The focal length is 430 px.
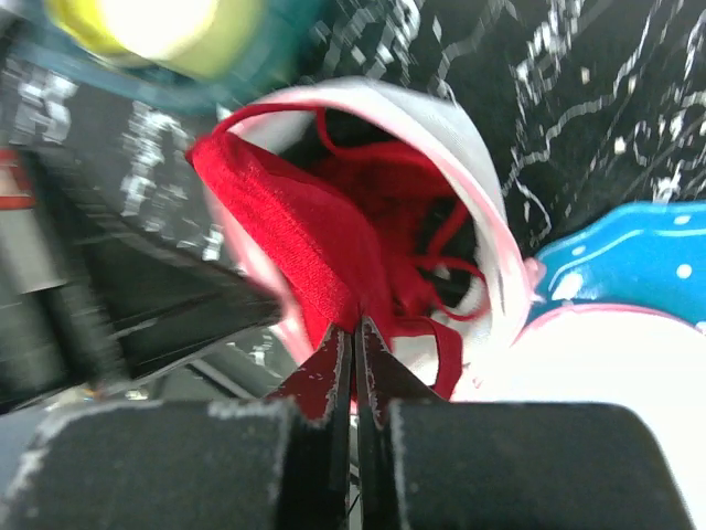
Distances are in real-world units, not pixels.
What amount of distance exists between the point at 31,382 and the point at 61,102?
0.404m

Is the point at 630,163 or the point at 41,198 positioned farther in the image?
the point at 630,163

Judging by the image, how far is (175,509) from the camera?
0.029m

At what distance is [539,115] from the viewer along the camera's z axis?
275 mm

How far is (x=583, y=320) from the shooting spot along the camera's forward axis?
10.27 inches

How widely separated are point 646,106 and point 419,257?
0.532 feet

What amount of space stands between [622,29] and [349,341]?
0.268 meters

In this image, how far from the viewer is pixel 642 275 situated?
250mm

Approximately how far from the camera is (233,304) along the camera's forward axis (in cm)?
20.5

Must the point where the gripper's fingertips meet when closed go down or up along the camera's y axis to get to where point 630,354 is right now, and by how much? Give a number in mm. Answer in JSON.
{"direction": "down", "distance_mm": 31}

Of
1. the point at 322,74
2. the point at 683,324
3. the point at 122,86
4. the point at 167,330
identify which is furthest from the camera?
the point at 322,74

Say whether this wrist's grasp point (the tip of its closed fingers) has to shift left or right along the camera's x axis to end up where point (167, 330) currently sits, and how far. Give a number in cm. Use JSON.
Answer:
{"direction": "left", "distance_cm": 8.3}

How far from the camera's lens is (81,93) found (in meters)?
0.428

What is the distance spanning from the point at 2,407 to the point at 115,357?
0.124 ft

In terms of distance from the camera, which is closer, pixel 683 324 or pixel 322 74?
pixel 683 324

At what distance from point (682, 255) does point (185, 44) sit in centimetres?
30.4

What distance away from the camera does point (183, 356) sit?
19.5cm

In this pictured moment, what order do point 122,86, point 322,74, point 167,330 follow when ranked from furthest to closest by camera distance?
point 322,74 > point 122,86 > point 167,330

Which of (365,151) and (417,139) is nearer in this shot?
(417,139)

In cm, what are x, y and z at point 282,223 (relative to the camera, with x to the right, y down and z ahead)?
(-2.4, -1.5, 14.2)

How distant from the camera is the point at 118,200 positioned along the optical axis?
0.416m

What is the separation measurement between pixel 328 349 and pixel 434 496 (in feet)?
0.267

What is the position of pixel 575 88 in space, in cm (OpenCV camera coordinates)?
(13.6, -11.3, 26.7)

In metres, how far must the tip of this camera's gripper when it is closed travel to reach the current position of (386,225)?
0.152

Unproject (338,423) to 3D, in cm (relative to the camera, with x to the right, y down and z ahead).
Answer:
(-0.3, 2.4, 6.7)

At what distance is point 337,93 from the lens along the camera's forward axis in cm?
20.8

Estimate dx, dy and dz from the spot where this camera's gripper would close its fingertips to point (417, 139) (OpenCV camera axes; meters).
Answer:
(0.030, -0.080, 0.052)
